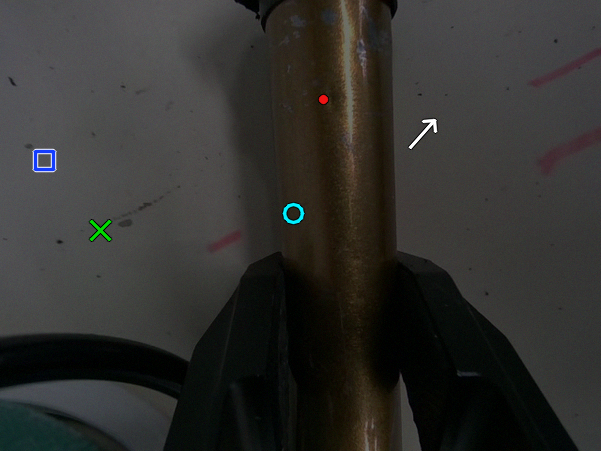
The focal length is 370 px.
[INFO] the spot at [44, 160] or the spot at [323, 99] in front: the spot at [323, 99]
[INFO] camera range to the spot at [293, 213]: 8.1 centimetres
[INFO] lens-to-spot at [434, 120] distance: 10.4 centimetres
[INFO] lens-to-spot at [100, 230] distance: 12.0 centimetres
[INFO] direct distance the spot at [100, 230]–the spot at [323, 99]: 8.7 centimetres
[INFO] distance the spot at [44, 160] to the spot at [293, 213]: 9.4 centimetres
